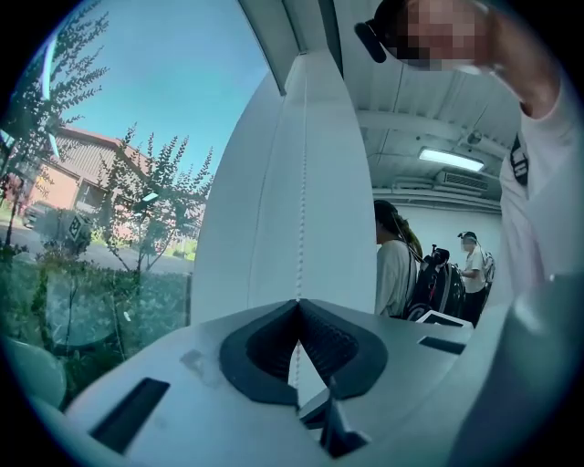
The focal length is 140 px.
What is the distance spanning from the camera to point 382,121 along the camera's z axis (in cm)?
117.0

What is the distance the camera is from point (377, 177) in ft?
8.01

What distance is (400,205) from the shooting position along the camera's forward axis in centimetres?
256.1

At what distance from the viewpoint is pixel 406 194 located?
2.15 metres

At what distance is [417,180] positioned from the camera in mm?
2120

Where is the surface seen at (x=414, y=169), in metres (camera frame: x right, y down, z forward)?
(2.230, -1.184, 1.932)

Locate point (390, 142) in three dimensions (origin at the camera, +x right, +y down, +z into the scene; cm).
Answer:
(141.2, -133.2, 157.2)

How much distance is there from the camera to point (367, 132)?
1520mm

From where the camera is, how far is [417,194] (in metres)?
2.06

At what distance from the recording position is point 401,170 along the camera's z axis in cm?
205.6

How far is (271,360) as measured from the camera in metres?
0.07
